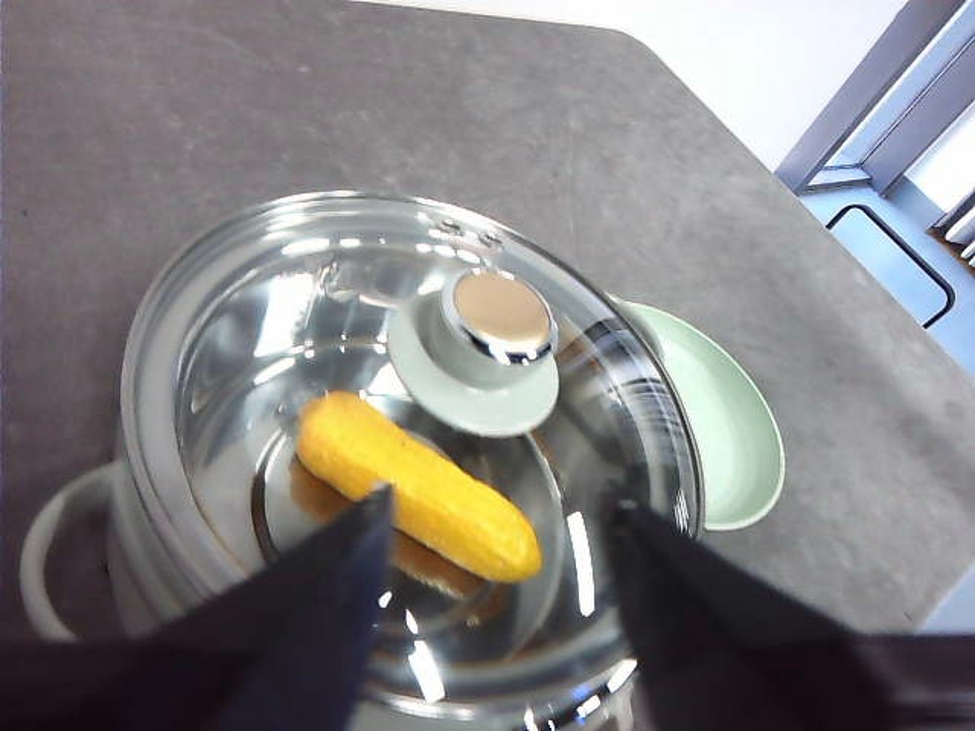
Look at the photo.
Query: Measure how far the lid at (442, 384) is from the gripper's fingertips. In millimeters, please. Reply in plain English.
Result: Straight-line range from the fingertips to the lid at (442, 384): 123 millimeters.
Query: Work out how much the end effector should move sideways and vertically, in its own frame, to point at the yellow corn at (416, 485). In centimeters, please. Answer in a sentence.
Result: To center the yellow corn at (416, 485) on the tool axis, the gripper moves 3.7 centimeters left and 8.7 centimeters down.
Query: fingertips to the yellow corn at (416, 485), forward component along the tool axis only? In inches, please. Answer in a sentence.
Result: To be level with the yellow corn at (416, 485), the gripper must still advance 6.2 inches.
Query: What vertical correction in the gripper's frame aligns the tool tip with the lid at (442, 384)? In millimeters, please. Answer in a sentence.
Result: The TCP, moving up or down in the gripper frame to center on the lid at (442, 384), needs to go 23 millimeters down.
